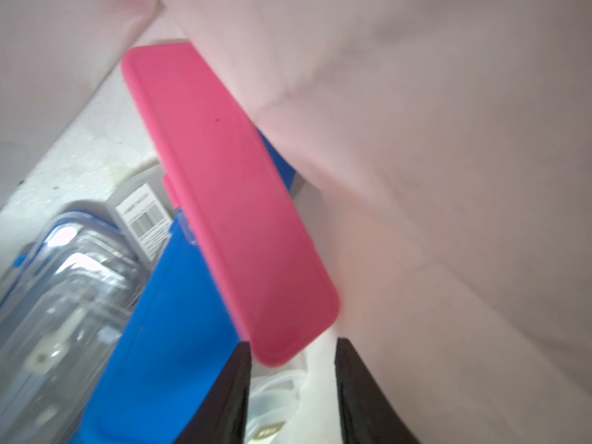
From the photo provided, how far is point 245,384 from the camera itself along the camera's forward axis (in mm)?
88

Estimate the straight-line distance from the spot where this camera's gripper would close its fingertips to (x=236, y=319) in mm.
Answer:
30

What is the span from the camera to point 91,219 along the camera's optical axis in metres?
0.162

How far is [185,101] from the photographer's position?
0.352ft

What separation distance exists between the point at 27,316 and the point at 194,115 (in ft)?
0.595

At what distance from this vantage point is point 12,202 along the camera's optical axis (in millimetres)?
158

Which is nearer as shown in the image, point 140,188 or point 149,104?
point 149,104

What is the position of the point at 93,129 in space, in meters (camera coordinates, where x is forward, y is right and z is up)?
(0.161, -0.137, 0.058)

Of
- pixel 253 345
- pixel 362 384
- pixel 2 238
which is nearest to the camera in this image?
pixel 362 384

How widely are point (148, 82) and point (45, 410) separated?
0.220 meters

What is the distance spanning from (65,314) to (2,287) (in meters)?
0.044

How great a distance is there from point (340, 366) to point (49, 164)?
8.33 inches

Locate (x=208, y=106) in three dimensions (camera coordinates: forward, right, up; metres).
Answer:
(0.111, -0.040, 0.049)

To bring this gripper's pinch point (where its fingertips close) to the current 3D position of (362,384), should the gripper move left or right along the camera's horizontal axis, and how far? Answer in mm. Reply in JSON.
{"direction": "right", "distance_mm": 23}

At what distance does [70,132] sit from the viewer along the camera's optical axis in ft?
0.523

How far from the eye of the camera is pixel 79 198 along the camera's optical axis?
16.2 centimetres

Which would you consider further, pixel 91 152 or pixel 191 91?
pixel 91 152

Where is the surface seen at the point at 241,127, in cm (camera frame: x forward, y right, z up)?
(11.6, -2.6, 4.2)

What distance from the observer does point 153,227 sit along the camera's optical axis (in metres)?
0.165

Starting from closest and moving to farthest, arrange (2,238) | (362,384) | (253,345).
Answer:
1. (362,384)
2. (253,345)
3. (2,238)

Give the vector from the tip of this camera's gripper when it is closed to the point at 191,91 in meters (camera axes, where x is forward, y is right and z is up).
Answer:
(0.013, -0.043, 0.104)

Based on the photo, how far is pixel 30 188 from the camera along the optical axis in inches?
6.25

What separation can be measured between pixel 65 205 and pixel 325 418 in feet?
0.768

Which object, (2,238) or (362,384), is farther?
(2,238)

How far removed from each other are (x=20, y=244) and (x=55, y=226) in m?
0.026

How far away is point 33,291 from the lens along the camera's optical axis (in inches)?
6.34
